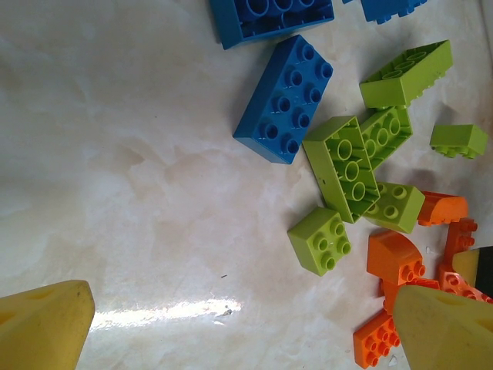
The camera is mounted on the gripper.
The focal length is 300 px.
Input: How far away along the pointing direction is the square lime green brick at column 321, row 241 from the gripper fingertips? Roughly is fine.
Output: 9 cm
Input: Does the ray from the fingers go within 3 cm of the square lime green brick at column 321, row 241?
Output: No
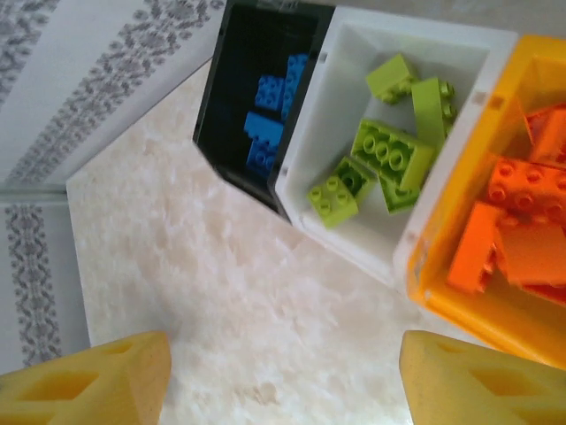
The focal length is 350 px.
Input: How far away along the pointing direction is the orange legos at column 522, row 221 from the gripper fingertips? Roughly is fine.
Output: 12 cm
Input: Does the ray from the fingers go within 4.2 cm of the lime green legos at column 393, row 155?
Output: No
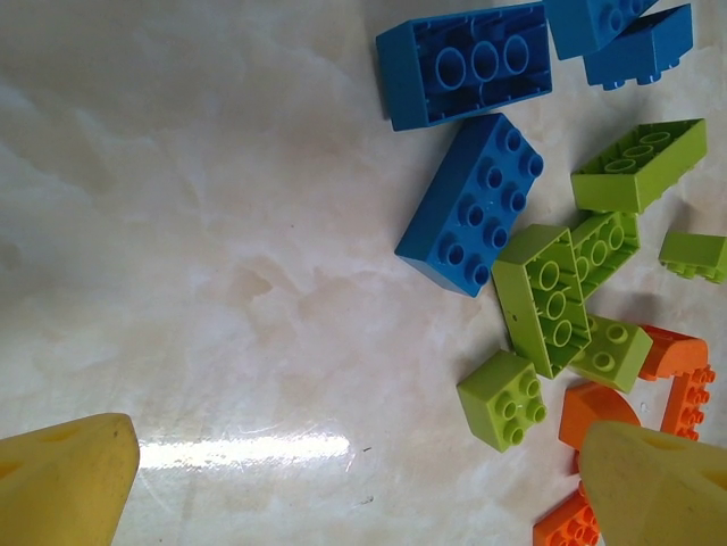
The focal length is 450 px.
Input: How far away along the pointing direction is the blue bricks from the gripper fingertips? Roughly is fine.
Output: 9 cm
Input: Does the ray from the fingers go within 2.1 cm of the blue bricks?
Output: No
